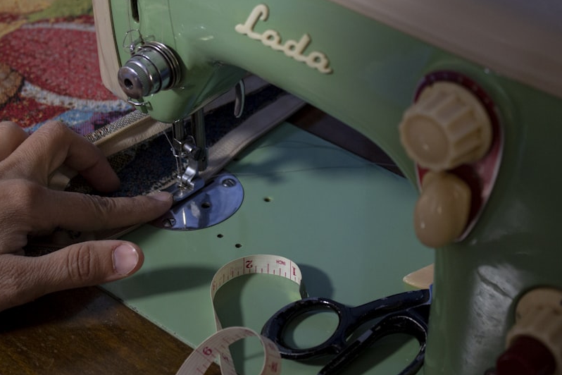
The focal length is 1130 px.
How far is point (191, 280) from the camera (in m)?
0.578
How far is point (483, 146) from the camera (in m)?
0.419
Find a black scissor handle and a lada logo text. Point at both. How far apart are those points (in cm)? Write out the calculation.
Black scissor handle: pixel (343, 325), depth ≈ 53.4 cm
Lada logo text: pixel (284, 46), depth ≈ 47.7 cm
Offset in the image plane ≈ 12.8 cm
Depth offset = 53.4 - 47.7 = 5.7 cm
Distance = √(offset in the image plane² + depth offset²) = √(12.8² + 5.7²) = 14.0 cm
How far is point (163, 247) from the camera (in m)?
0.597
